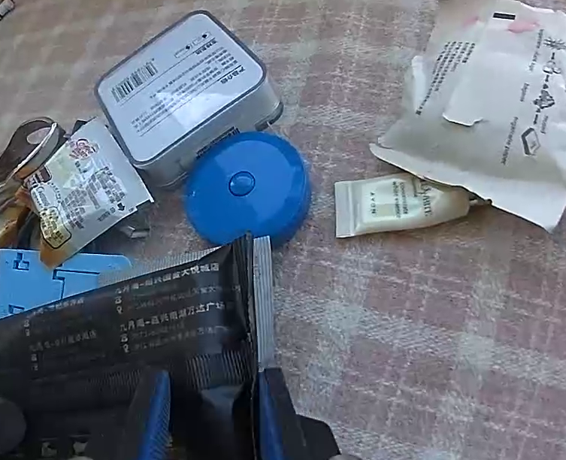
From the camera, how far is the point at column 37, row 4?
~30.7 cm.
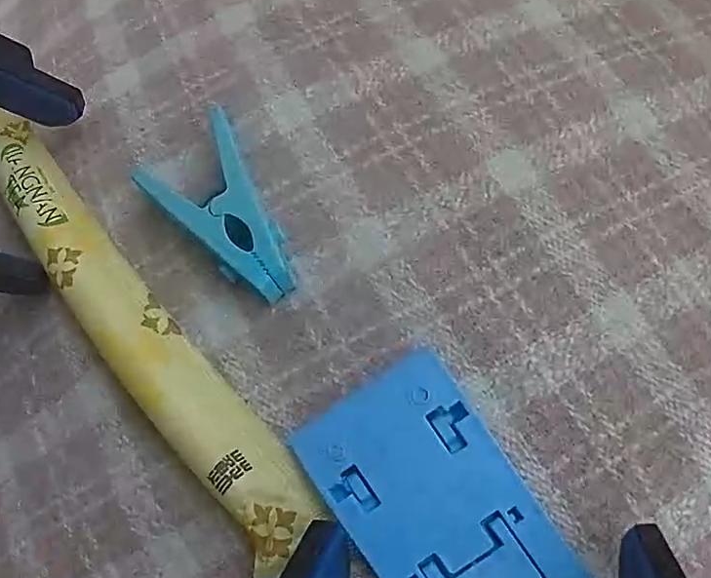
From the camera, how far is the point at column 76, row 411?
~13.7 cm.
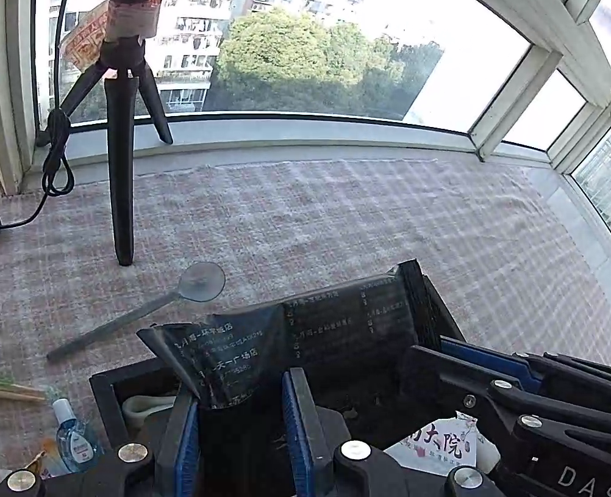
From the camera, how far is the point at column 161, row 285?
~29.6 cm.
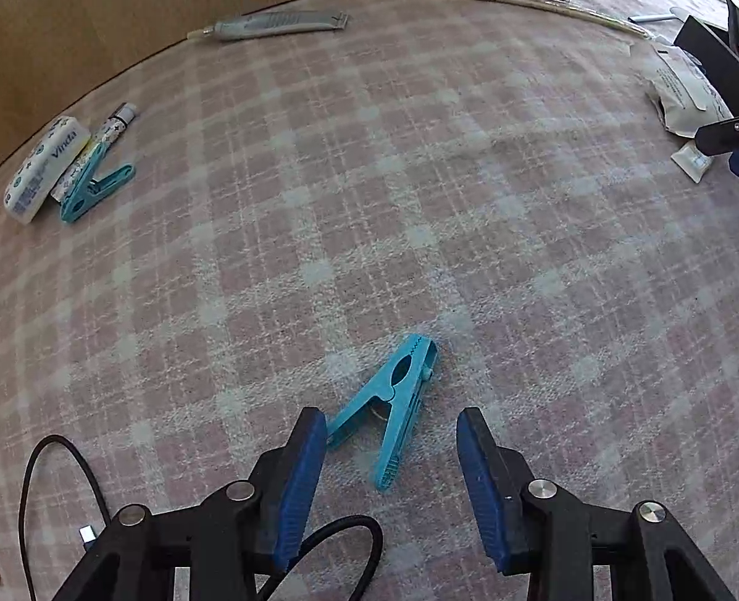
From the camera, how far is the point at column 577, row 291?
~14.2 cm.
